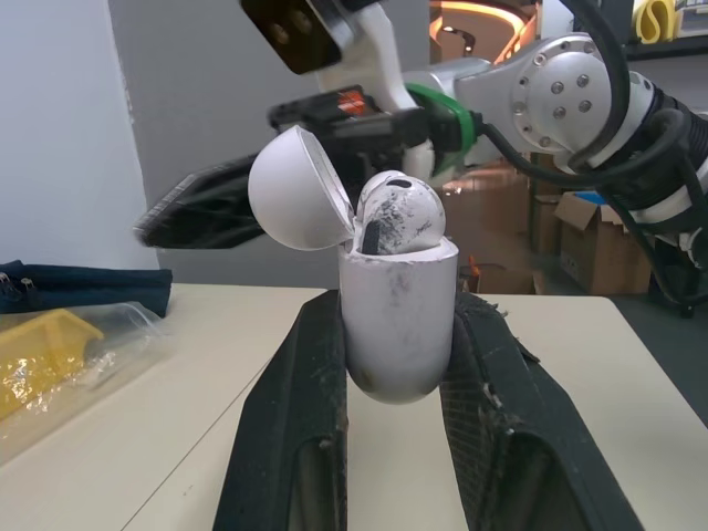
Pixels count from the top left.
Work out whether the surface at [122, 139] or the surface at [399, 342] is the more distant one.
The surface at [122, 139].
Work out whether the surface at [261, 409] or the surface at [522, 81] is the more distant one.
The surface at [522, 81].
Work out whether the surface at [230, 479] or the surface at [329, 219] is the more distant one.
The surface at [329, 219].
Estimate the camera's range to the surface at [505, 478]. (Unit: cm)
6 centimetres.
